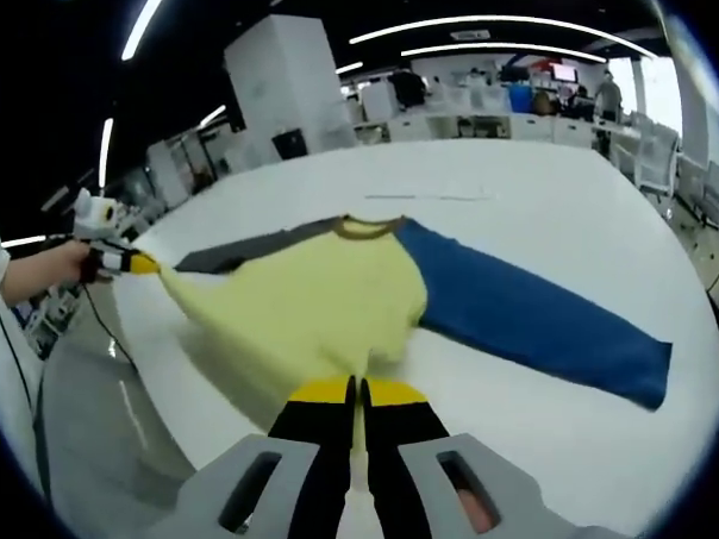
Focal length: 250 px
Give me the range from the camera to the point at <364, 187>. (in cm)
62.1 cm
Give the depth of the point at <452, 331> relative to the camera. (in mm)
230 mm
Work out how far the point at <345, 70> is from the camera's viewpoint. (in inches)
186.8 in
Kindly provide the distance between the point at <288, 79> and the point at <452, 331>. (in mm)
3106 mm
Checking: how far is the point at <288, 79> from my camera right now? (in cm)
219.6 cm
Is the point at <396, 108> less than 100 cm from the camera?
No
